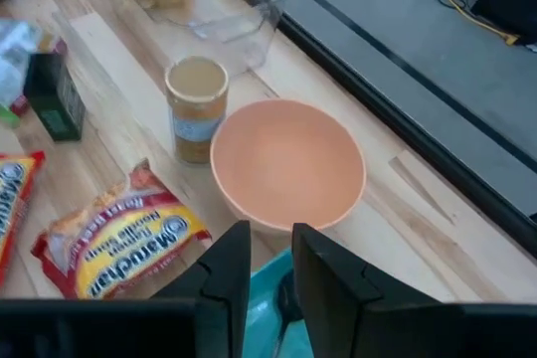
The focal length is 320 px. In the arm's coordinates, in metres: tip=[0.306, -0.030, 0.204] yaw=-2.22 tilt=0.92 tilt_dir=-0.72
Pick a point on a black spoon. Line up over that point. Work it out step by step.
Black spoon: pixel (289, 311)
Where the gripper would land: (229, 326)
Gap right in the image ≈ 0.054 m
Gap up in the image ≈ 0.011 m
Image right, in the arm's axes = (cos(yaw), sin(yaw)) = (cos(-2.22), sin(-2.22)) = (-0.605, -0.797)
Image up, in the arm's axes = (-sin(yaw), cos(yaw)) = (0.797, -0.605)
Move = gap right × image right + gap up × image up = 0.054 × (-0.605, -0.797) + 0.011 × (0.797, -0.605) = (-0.024, -0.050) m
New position = tip + move = (0.306, -0.030) + (-0.024, -0.050) = (0.282, -0.080) m
Length of the move = √((-0.024)² + (-0.050)²) = 0.055 m
Already lined up (within 0.02 m)? 0.055 ≥ 0.02, so no
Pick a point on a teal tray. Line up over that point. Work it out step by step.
Teal tray: pixel (264, 316)
Where the gripper would land: (229, 326)
Gap right in the image ≈ 0.031 m
Gap up in the image ≈ 0.007 m
Image right, in the arm's axes = (cos(yaw), sin(yaw)) = (cos(-2.22), sin(-2.22)) = (-0.605, -0.797)
Image up, in the arm's axes = (-sin(yaw), cos(yaw)) = (0.797, -0.605)
Move = gap right × image right + gap up × image up = 0.031 × (-0.605, -0.797) + 0.007 × (0.797, -0.605) = (-0.013, -0.029) m
New position = tip + move = (0.306, -0.030) + (-0.013, -0.029) = (0.293, -0.059) m
Length of the move = √((-0.013)² + (-0.029)²) = 0.032 m
Already lined up (within 0.02 m)? 0.032 ≥ 0.02, so no
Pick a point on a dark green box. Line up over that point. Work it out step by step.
Dark green box: pixel (51, 93)
Where the gripper would land: (229, 326)
Gap right in the image ≈ -0.182 m
Gap up in the image ≈ 0.188 m
Image right, in the arm's axes = (cos(yaw), sin(yaw)) = (cos(-2.22), sin(-2.22)) = (-0.605, -0.797)
Image up, in the arm's axes = (-sin(yaw), cos(yaw)) = (0.797, -0.605)
Move = gap right × image right + gap up × image up = -0.182 × (-0.605, -0.797) + 0.188 × (0.797, -0.605) = (0.260, 0.031) m
New position = tip + move = (0.306, -0.030) + (0.260, 0.031) = (0.566, 0.001) m
Length of the move = √(0.260² + 0.031²) = 0.262 m
Already lined up (within 0.02 m)? 0.262 ≥ 0.02, so no
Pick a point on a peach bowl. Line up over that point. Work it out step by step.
Peach bowl: pixel (287, 162)
Where the gripper would land: (229, 326)
Gap right in the image ≈ 0.060 m
Gap up in the image ≈ 0.170 m
Image right, in the arm's axes = (cos(yaw), sin(yaw)) = (cos(-2.22), sin(-2.22)) = (-0.605, -0.797)
Image up, in the arm's axes = (-sin(yaw), cos(yaw)) = (0.797, -0.605)
Move = gap right × image right + gap up × image up = 0.060 × (-0.605, -0.797) + 0.170 × (0.797, -0.605) = (0.099, -0.151) m
New position = tip + move = (0.306, -0.030) + (0.099, -0.151) = (0.405, -0.181) m
Length of the move = √(0.099² + (-0.151)²) = 0.181 m
Already lined up (within 0.02 m)? 0.181 ≥ 0.02, so no
